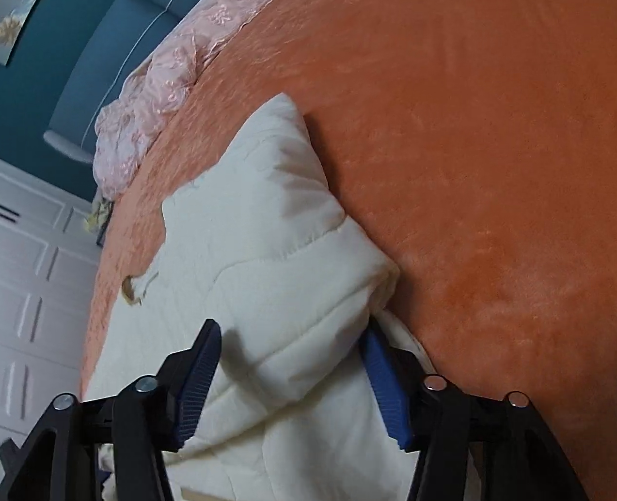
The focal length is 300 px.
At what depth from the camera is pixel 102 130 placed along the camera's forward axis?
1051mm

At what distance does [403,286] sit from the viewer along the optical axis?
132 millimetres

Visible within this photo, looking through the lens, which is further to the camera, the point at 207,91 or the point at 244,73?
the point at 207,91

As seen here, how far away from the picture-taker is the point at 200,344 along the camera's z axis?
98 millimetres

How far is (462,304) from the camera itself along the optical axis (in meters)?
0.110

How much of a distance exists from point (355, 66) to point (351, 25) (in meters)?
0.100

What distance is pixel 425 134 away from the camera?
0.501 feet

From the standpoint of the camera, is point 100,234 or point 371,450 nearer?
point 371,450

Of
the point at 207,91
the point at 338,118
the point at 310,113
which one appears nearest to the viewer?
the point at 338,118

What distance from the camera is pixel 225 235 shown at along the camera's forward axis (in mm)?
175

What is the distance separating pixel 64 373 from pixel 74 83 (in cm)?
147.7

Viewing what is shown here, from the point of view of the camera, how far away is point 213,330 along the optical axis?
0.370 ft

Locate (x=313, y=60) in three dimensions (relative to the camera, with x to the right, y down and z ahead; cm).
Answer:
(0.9, -21.5, 29.1)

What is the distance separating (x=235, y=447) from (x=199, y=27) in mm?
1183

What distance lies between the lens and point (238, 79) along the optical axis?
473mm

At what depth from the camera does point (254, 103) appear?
1.171ft

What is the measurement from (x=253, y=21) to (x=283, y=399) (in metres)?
0.998

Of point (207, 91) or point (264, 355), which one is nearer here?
point (264, 355)

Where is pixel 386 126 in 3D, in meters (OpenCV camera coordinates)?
(0.051, -0.079, 0.176)

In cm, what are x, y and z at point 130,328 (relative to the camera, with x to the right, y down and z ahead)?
(-21.4, 9.5, 30.8)

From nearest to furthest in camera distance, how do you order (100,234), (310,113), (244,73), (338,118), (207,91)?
(338,118), (310,113), (244,73), (207,91), (100,234)

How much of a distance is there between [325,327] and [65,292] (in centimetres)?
172.8

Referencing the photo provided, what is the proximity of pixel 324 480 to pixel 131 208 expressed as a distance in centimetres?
90.0
